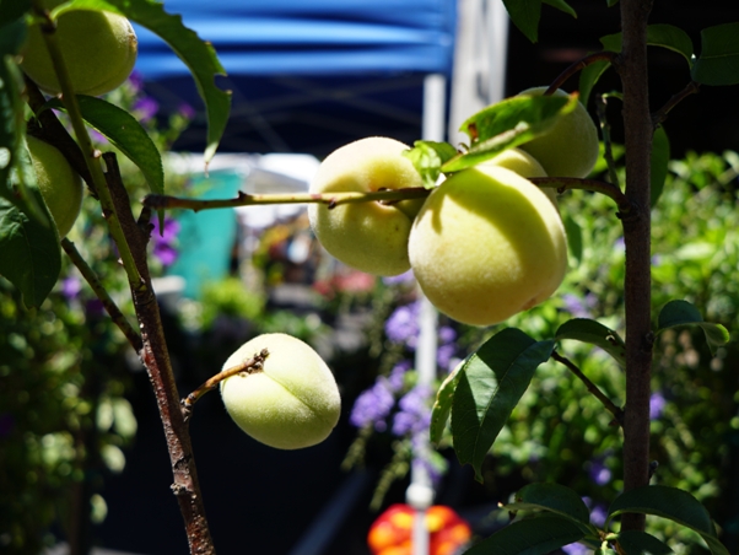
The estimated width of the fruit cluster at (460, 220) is 93 mm.
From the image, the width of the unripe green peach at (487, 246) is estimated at 58 mm.
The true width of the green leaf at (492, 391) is 27 mm.
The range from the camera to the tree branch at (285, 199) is 395 mm.
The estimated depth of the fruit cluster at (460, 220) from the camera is 403 mm.
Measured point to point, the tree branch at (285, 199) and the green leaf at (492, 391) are 132 mm apart.
